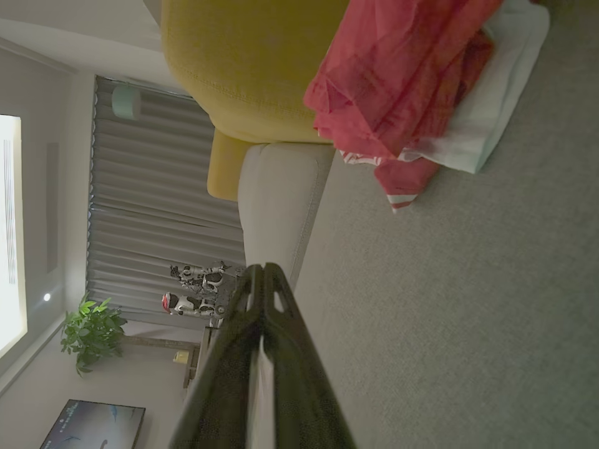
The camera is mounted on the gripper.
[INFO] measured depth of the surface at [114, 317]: 3.13 m
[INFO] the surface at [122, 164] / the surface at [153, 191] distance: 0.46 m
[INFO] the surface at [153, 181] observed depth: 3.62 m
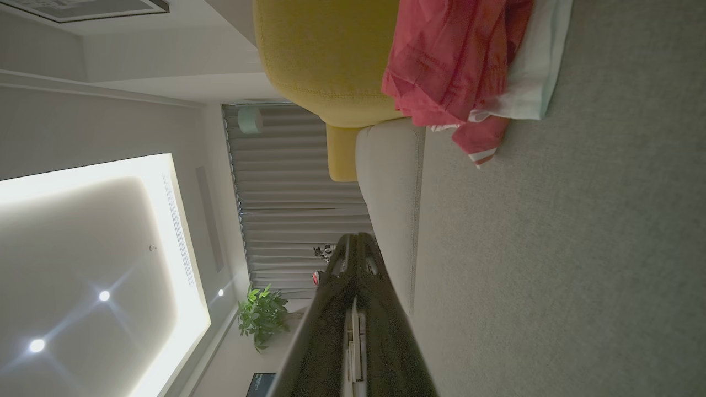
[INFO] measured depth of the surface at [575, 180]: 0.14 m
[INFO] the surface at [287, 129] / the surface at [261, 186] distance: 0.90 m
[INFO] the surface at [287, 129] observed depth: 3.71 m
